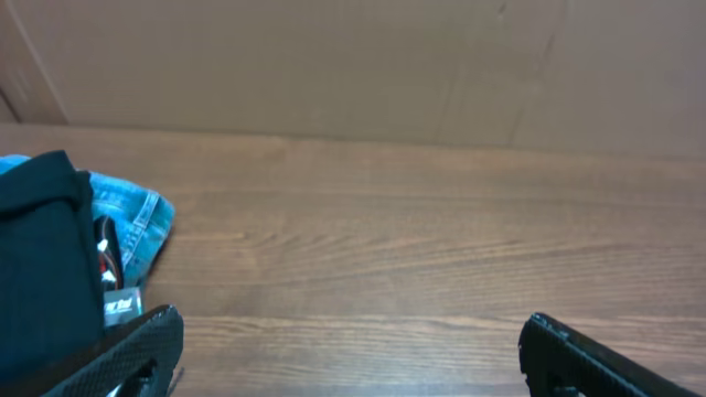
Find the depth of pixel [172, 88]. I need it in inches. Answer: 23.2 in
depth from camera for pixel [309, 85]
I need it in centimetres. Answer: 59.7 cm
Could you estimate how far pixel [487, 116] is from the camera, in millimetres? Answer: 651 mm
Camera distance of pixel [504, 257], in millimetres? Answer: 465 mm
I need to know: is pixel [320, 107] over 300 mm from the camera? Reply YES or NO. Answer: YES
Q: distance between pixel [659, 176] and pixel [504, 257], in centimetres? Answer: 43.9 cm
